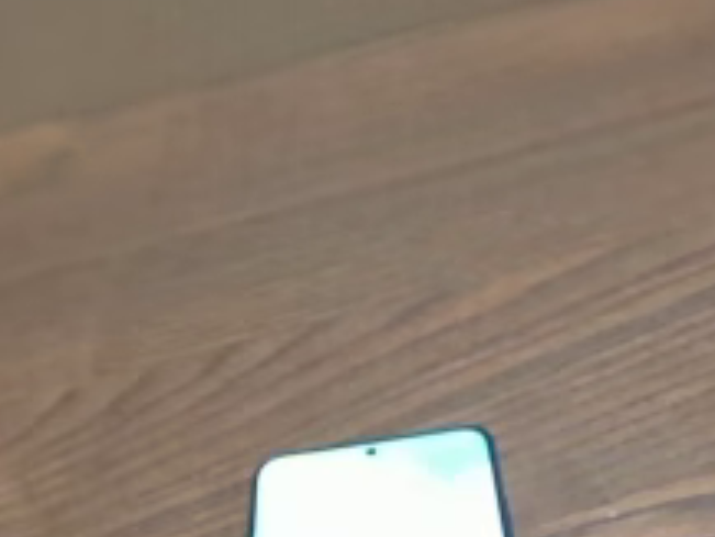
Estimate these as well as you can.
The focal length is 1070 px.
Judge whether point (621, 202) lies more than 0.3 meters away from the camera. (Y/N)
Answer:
Y
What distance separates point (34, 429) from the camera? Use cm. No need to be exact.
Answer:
39 centimeters
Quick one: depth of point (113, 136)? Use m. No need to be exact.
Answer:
0.58 meters
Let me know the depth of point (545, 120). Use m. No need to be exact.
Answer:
0.51 meters
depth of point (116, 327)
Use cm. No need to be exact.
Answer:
43 centimeters
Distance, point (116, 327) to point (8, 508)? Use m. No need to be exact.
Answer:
0.09 meters
